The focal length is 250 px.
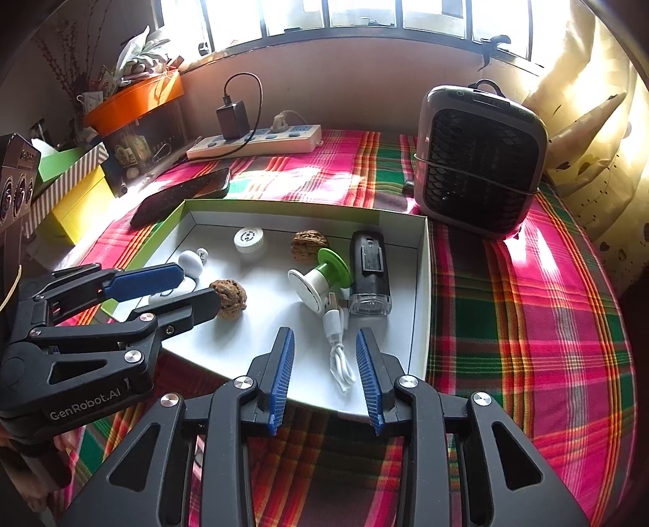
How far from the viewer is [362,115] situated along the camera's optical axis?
430 mm

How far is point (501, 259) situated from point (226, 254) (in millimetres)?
259

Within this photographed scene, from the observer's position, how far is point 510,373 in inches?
4.94

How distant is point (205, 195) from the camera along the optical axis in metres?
0.285

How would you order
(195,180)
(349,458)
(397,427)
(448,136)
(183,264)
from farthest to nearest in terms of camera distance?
1. (195,180)
2. (183,264)
3. (448,136)
4. (349,458)
5. (397,427)

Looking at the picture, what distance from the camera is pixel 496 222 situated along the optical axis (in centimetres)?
18.1

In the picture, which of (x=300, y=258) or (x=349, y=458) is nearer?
(x=349, y=458)

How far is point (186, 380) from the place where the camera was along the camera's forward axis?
0.478 ft

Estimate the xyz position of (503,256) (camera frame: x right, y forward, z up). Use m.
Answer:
(0.172, 0.192, 0.015)

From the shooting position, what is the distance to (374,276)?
0.162 meters

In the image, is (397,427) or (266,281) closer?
(397,427)

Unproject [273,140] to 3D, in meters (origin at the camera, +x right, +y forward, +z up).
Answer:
(-0.079, 0.352, 0.209)

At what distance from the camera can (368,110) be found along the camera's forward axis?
1.375ft

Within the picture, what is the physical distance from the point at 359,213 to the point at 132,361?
0.583ft

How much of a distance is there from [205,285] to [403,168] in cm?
28.2

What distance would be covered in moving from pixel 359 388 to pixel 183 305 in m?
0.110

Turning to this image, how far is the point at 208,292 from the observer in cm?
12.4

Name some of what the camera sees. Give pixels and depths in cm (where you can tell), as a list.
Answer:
- white shallow box (422, 284)
- white cable (339, 357)
- black lamp (369, 272): 16.3 cm
- grey fan heater (479, 158): 15.5 cm
